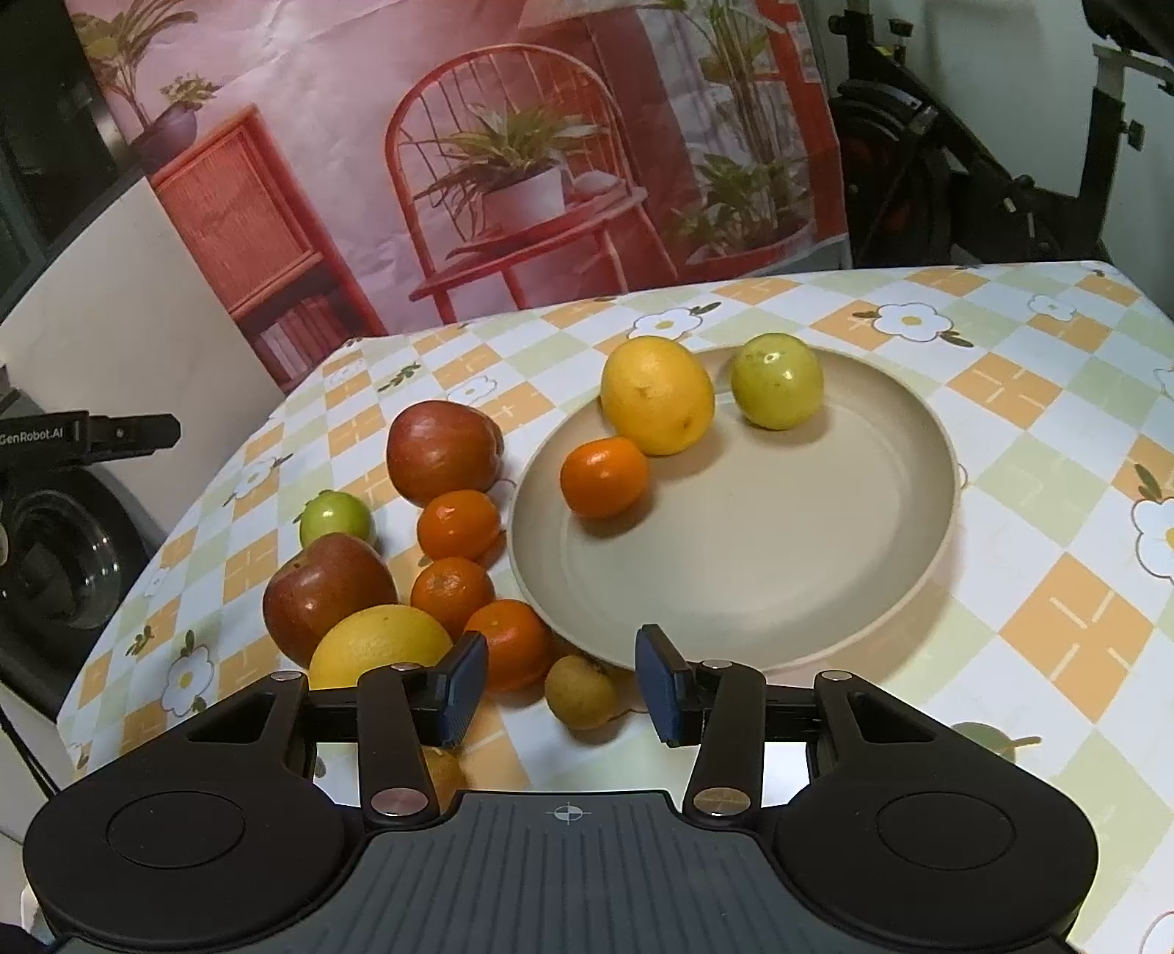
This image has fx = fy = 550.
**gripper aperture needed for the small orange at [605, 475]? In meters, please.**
0.040

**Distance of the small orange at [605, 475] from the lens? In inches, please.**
9.4

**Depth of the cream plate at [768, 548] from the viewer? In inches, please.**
8.4

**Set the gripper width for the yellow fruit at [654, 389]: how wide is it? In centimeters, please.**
5.9

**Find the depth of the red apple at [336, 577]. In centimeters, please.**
22.6

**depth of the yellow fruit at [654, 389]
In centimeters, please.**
23.9

